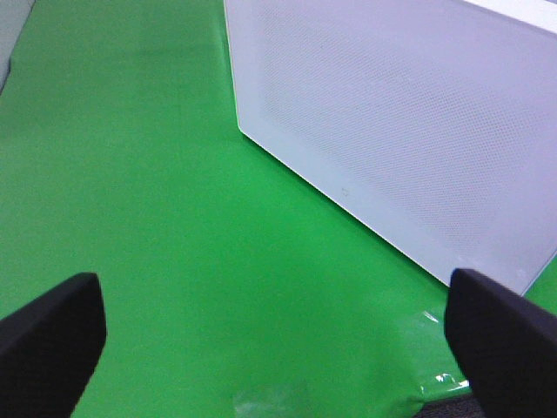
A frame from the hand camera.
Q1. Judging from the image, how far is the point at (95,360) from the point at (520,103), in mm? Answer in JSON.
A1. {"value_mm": 254}

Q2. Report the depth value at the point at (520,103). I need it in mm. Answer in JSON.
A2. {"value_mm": 253}

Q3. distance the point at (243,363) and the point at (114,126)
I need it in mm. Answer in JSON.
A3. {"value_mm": 373}

